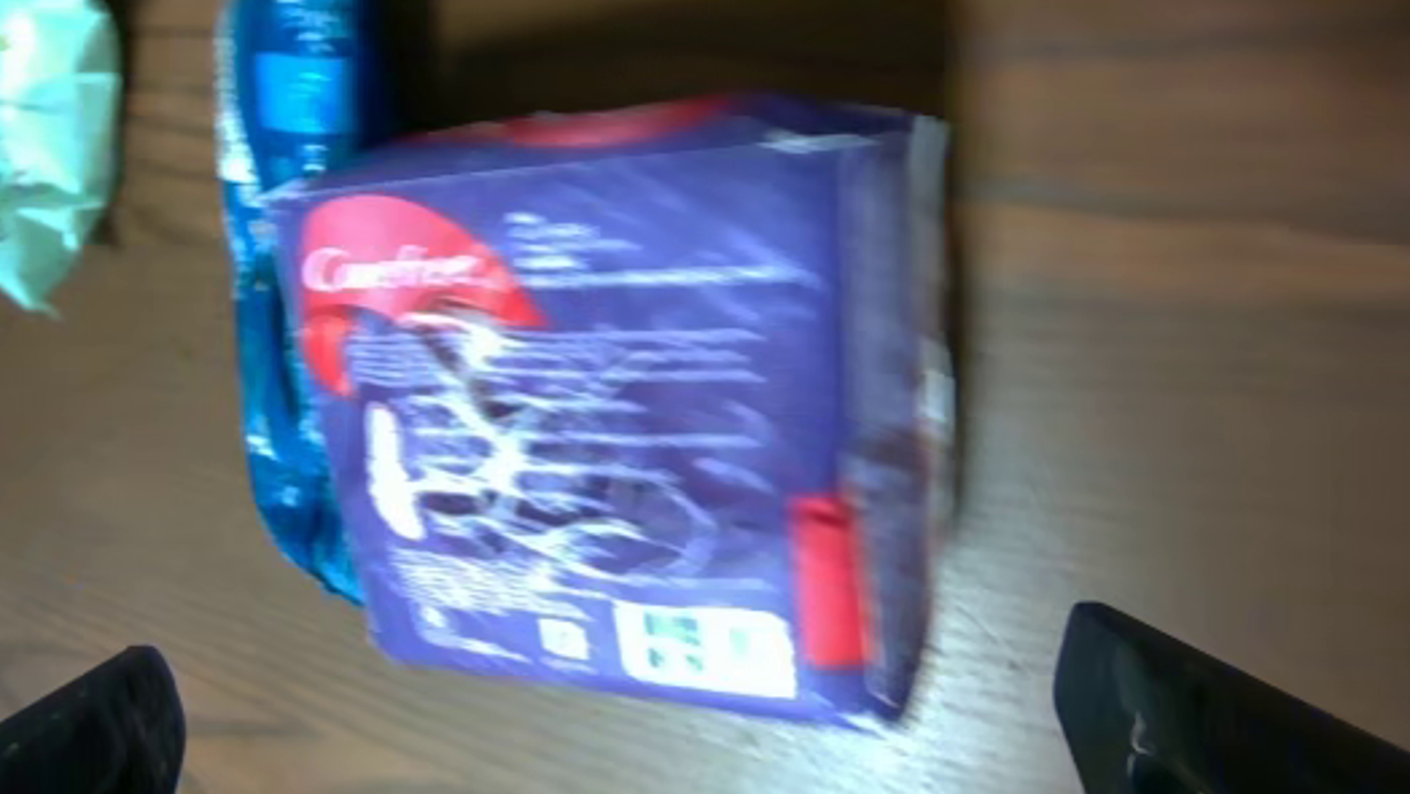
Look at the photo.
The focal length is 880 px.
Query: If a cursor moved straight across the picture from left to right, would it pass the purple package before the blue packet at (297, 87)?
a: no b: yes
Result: a
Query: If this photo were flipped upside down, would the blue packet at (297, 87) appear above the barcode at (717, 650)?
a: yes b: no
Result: b
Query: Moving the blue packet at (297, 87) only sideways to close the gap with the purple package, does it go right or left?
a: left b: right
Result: b
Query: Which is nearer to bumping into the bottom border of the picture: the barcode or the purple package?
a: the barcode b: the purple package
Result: a
